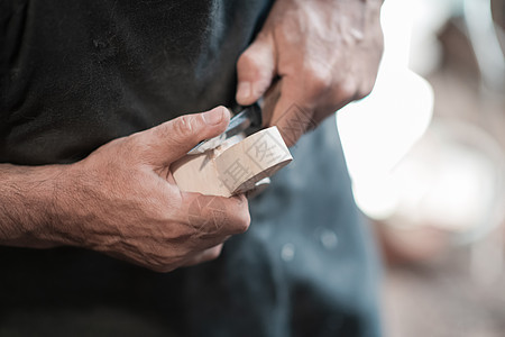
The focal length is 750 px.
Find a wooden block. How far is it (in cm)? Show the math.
Location: (233, 164)
Endpoints: (176, 182), (286, 148)
Apparent span = √((286 − 176)² + (182 − 148)²) = 115 px
Actual span ≈ 8.3 cm
Distance = focal length × actual span ÷ apparent span = 750 × 8.3 ÷ 115 = 54.1 cm
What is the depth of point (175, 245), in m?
0.579
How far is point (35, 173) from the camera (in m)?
0.578
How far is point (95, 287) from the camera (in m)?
0.706
